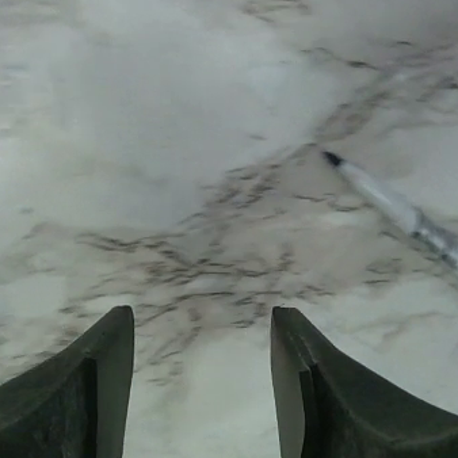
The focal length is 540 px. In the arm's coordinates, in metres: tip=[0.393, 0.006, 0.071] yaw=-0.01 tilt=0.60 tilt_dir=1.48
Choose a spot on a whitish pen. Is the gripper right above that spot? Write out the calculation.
Whitish pen: pixel (409, 220)
Spot straight below the gripper: (198, 259)
Offset right in the picture ~ 0.080 m
Offset up in the picture ~ 0.016 m
Picture right, in the arm's axes = (cos(yaw), sin(yaw)) = (cos(-0.01), sin(-0.01)) = (1.000, -0.010)
Picture up, in the arm's axes = (-sin(yaw), cos(yaw)) = (0.010, 1.000)
Move = offset right * picture right + offset up * picture up = 0.080 * (1.000, -0.010) + 0.016 * (0.010, 1.000) = (0.080, 0.015) m
New position = tip + move = (0.393, 0.006) + (0.080, 0.015) = (0.473, 0.021) m
Distance to move = sqrt(0.080**2 + 0.015**2) = 0.081 m
Lined up (within 0.02 m)? 0.081 >= 0.02, so no
